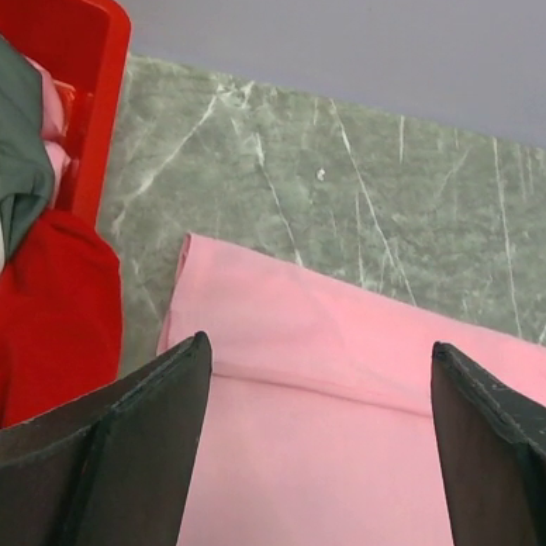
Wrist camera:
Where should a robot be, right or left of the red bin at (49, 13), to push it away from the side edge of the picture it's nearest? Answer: left
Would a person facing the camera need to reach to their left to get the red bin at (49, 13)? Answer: no
